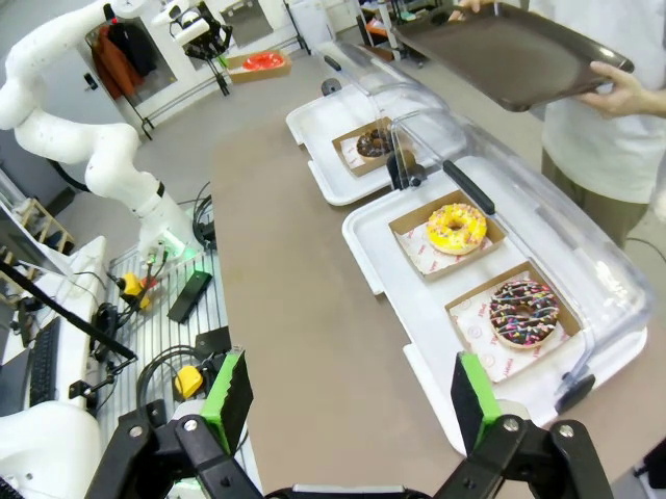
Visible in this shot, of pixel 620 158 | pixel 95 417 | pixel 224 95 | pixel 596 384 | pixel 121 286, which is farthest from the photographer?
pixel 224 95

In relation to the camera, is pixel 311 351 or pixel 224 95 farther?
pixel 224 95

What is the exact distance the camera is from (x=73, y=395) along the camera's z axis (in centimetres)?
72.4

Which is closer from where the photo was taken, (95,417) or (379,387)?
(379,387)

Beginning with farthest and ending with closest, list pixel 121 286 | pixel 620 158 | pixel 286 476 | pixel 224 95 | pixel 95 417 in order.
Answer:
pixel 224 95, pixel 121 286, pixel 95 417, pixel 620 158, pixel 286 476

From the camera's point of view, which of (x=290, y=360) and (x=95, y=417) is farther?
(x=95, y=417)

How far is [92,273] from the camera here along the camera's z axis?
103.1 cm

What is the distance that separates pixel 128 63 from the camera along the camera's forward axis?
307.2 centimetres

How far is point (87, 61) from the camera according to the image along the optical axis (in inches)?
108.20

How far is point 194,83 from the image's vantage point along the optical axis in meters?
3.62

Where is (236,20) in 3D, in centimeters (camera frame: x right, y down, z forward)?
(-101.3, -247.5, 329.8)

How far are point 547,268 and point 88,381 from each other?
1087 millimetres

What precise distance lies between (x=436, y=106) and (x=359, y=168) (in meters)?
0.23

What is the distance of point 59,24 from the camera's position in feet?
1.80

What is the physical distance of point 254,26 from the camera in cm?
341.8

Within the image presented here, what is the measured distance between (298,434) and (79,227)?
331.9cm

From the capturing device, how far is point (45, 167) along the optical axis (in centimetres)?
304.7

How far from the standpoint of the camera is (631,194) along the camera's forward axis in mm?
548

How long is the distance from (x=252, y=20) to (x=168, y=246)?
3.44 meters

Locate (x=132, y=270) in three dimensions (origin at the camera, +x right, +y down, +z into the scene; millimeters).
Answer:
(-663, 45, 1120)

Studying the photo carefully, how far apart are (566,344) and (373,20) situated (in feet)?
11.51

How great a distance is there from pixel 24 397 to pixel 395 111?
1197 millimetres

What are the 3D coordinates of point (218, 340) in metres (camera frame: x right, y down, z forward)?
(-0.257, 0.185, 0.796)
